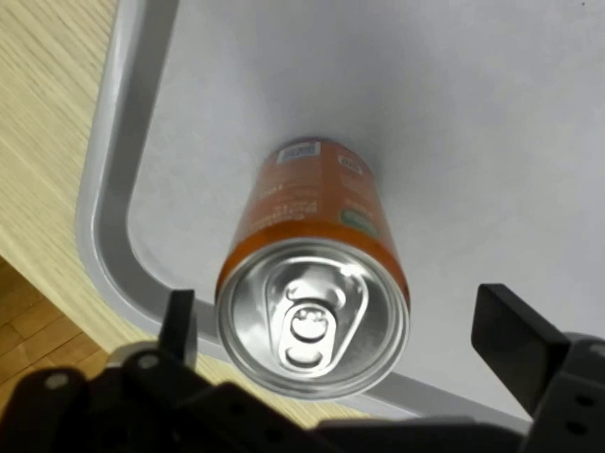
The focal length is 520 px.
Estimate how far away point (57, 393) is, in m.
0.104
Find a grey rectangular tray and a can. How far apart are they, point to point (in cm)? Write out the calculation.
Grey rectangular tray: pixel (496, 98), depth ≈ 20.9 cm
Can: pixel (310, 291), depth ≈ 14.2 cm
Difference across the image ≈ 11.1 cm
Depth difference = 20.9 - 14.2 = 6.7 cm
Straight-line distance = sqrt(difference across the image^2 + depth difference^2) = sqrt(11.1^2 + 6.7^2) = 13.0 cm
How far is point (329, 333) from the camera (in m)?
0.142
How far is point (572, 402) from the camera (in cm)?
9.4
